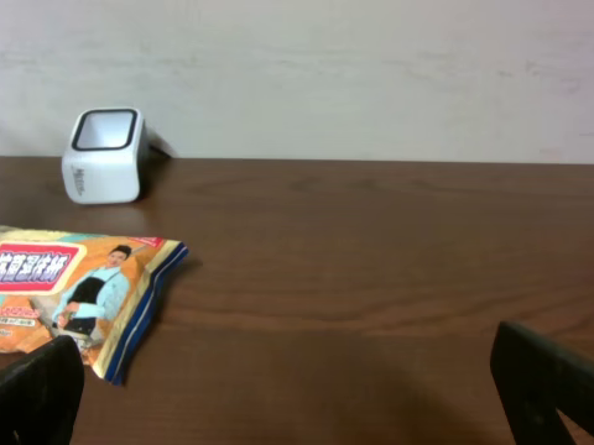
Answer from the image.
**Were the two exactly the same model, which would appear bigger in this gripper's view, the printed snack pouch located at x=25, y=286 or the white barcode scanner?**
The printed snack pouch

**Would you agree or disagree that, from the camera's view, the white barcode scanner is not on the gripper's right?**
Agree

**If the printed snack pouch and the white barcode scanner were lined up directly in front of the lens without changing how far each is from it, which would be at least partly hidden, the white barcode scanner or the printed snack pouch?**
The white barcode scanner

**Starting from the middle of the photo, should the arm slide left or right to touch the printed snack pouch?**
Left

